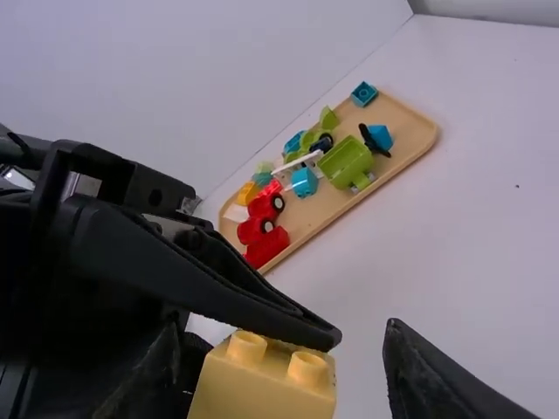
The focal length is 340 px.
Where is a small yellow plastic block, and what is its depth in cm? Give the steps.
Location: (263, 388)
Edge pixels: (200, 374), (334, 374)
Apparent size = 334 - 200 = 134 px
True size ≈ 3.4 cm
Depth = focal length · true size / apparent size = 340 · 3.4 / 134 = 8.6 cm
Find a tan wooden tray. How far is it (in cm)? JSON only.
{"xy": [410, 130], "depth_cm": 46.3}
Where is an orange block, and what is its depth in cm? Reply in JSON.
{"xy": [246, 193], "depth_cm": 64.1}
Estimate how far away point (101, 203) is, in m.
0.099
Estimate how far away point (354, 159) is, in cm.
43.3
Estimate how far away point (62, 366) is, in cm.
9.6
